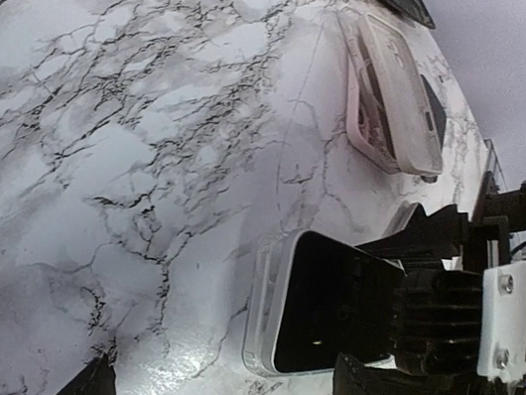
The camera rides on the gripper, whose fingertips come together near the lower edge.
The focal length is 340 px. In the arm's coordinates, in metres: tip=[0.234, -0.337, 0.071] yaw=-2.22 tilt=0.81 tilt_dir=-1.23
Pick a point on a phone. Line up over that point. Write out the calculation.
Phone: at (320, 305)
Where the gripper would land: (156, 342)
Gap right in the picture ≈ 0.066 m
Gap up in the picture ≈ 0.016 m
Picture right, in the arm's axes = (cos(yaw), sin(yaw)) = (cos(-2.22), sin(-2.22)) = (-0.605, -0.797)
Picture up, in the arm's axes = (-sin(yaw), cos(yaw)) = (0.797, -0.605)
Move = gap right × picture right + gap up × picture up = 0.066 × (-0.605, -0.797) + 0.016 × (0.797, -0.605) = (-0.027, -0.062) m
Target = tip + move = (0.234, -0.337) + (-0.027, -0.062) = (0.207, -0.399) m
Distance to move = √((-0.027)² + (-0.062)²) = 0.068 m
Lined up already (within 0.02 m)? 0.068 ≥ 0.02, so no
